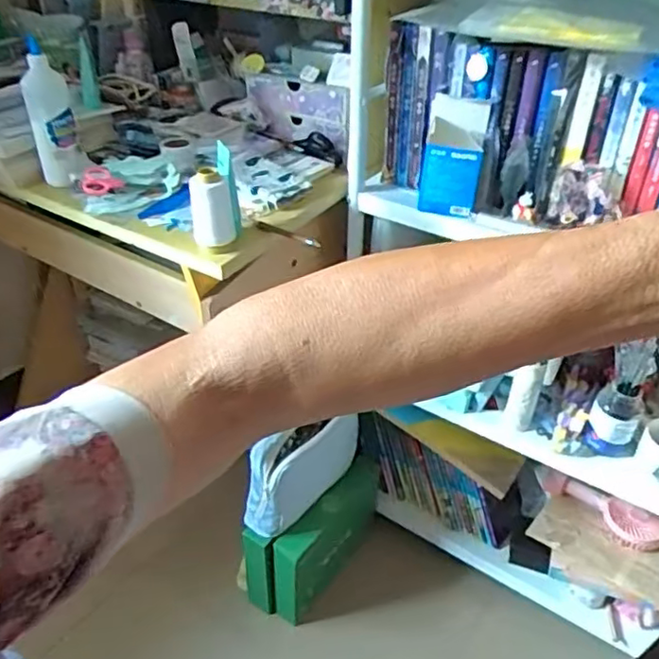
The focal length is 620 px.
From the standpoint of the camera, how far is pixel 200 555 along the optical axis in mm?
1254

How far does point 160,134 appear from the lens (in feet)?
3.336

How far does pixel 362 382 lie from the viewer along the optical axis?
28.7 centimetres

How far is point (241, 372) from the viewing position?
28.6cm

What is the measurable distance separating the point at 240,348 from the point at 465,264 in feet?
0.356

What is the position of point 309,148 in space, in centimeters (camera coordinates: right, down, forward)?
(-3.2, -29.1, 100.5)

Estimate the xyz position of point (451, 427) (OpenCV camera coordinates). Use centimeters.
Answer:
(21.0, 16.9, 107.3)

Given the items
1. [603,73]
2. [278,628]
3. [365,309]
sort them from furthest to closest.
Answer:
[278,628] > [603,73] > [365,309]

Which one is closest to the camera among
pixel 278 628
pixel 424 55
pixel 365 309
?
pixel 365 309

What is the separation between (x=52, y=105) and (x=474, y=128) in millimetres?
585

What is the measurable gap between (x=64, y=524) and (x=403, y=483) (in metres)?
1.079

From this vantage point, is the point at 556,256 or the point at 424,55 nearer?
the point at 556,256

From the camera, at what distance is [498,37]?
0.753 m

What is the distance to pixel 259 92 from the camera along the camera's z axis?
102.8cm

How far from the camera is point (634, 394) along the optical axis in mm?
876

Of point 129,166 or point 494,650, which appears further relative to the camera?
point 494,650

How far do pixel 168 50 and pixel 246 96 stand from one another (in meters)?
0.200

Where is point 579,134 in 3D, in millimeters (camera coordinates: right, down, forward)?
(319, -249, 795)

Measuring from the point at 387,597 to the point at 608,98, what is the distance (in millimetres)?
942

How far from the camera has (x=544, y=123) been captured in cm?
80.2

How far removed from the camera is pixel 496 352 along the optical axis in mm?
270

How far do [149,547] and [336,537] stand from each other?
38.7 cm

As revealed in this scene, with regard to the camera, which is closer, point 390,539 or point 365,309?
point 365,309
